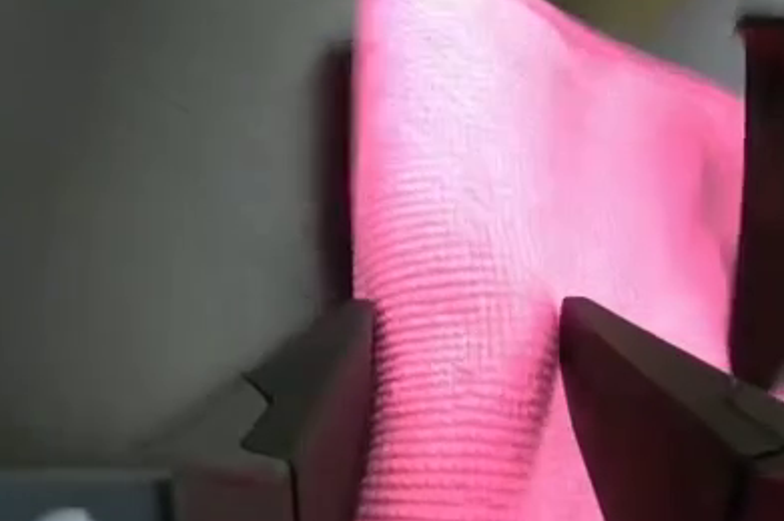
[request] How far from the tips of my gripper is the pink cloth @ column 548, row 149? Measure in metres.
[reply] Approx. 0.038 m.
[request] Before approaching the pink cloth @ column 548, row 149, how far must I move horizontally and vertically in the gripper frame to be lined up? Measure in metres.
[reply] Right by 0.017 m, up by 0.023 m.
